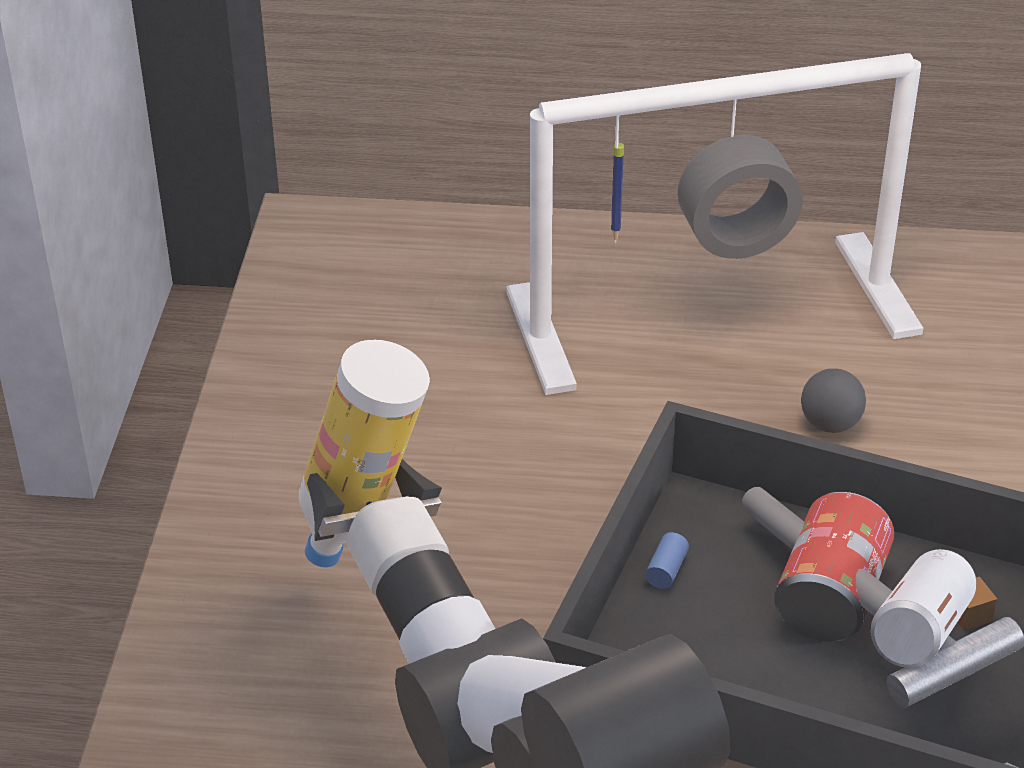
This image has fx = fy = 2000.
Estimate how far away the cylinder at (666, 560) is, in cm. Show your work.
Real size ~ 5.0 cm
Edges: (654, 586), (679, 534)
Size in pixels = sqrt((679 - 654)**2 + (586 - 534)**2) = 58 px
Distance from the camera = focal length * real size / size in pixels = 2000 * 5.0 / 58 = 172.4 cm
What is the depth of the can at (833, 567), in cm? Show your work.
Real size ~ 12.5 cm
Edges: (808, 636), (860, 495)
Size in pixels = sqrt((860 - 808)**2 + (636 - 495)**2) = 150 px
Distance from the camera = focal length * real size / size in pixels = 2000 * 12.5 / 150 = 166.7 cm
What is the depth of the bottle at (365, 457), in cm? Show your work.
Real size ~ 6.7 cm
Edges: (315, 441), (397, 468)
Size in pixels = sqrt((397 - 315)**2 + (468 - 441)**2) = 86 px
Distance from the camera = focal length * real size / size in pixels = 2000 * 6.7 / 86 = 155.8 cm
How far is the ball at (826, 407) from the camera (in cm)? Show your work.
Real size ~ 5.7 cm
Edges: (811, 423), (855, 378)
Size in pixels = sqrt((855 - 811)**2 + (423 - 378)**2) = 63 px
Distance from the camera = focal length * real size / size in pixels = 2000 * 5.7 / 63 = 181.0 cm
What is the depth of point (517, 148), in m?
3.345
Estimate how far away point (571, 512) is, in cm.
175.9
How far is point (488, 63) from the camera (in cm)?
354.8
